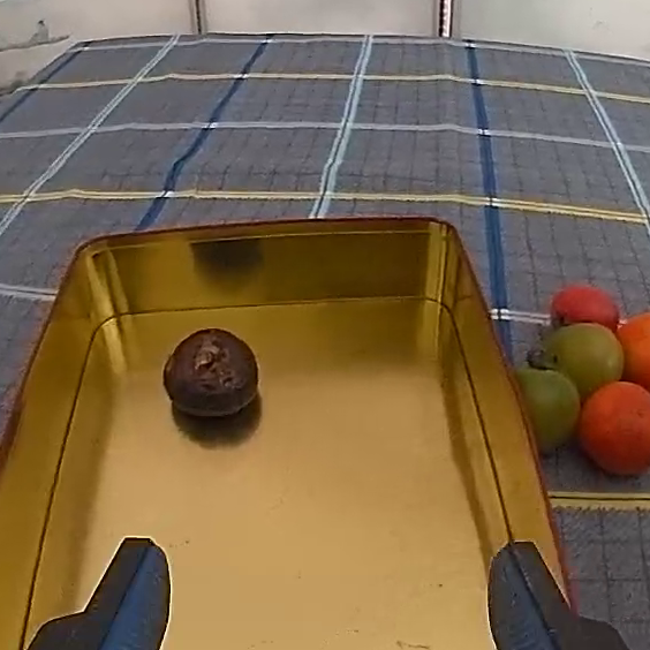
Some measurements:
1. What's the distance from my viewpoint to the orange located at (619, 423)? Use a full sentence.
From the viewpoint of this photo, the orange located at (619, 423) is 258 mm away.
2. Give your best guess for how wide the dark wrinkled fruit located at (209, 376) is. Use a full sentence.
The breadth of the dark wrinkled fruit located at (209, 376) is about 39 mm.
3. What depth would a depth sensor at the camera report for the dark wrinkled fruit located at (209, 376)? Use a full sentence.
The dark wrinkled fruit located at (209, 376) is at a depth of 290 mm.
